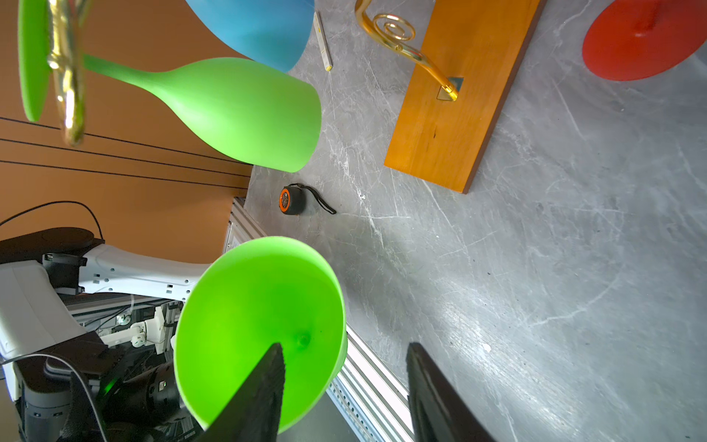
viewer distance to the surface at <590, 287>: 22.8 cm
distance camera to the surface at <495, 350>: 27.7 cm
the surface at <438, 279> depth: 32.3 cm
